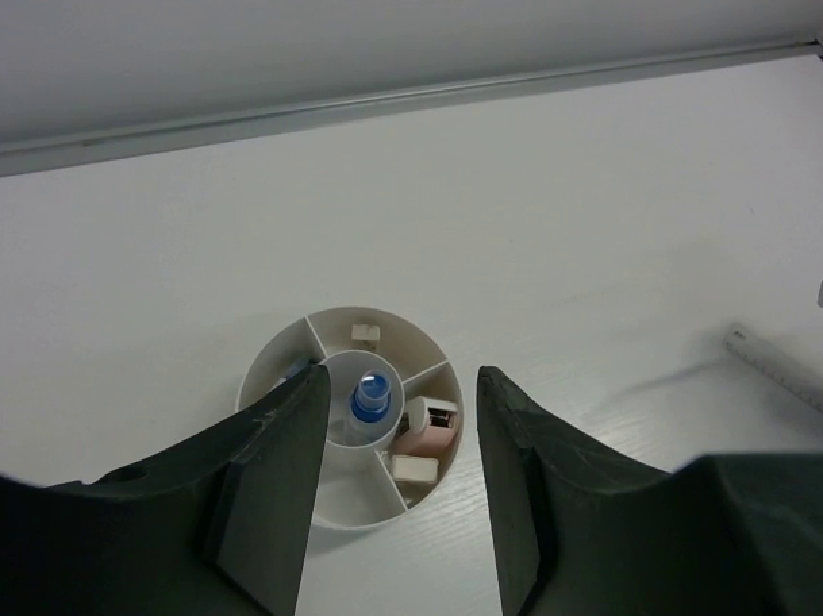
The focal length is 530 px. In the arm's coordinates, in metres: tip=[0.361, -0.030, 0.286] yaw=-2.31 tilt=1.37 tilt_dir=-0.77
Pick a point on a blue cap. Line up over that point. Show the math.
Blue cap: at (370, 399)
Going straight down, the gripper lands at: (365, 512)
Gap right in the picture ≈ -0.004 m
Gap up in the picture ≈ 0.041 m
Picture right, in the arm's axes = (cos(yaw), sin(yaw)) = (cos(-2.31), sin(-2.31)) = (-0.674, -0.739)
Picture up, in the arm's axes = (-sin(yaw), cos(yaw)) = (0.739, -0.674)
Move = gap right · picture right + gap up · picture up = -0.004 · (-0.674, -0.739) + 0.041 · (0.739, -0.674) = (0.033, -0.025) m
Target = tip + move = (0.361, -0.030) + (0.033, -0.025) = (0.394, -0.055) m
Distance to move = √(0.033² + (-0.025)²) = 0.041 m
Lined up before moving (within 0.02 m)? 0.041 ≥ 0.02, so no
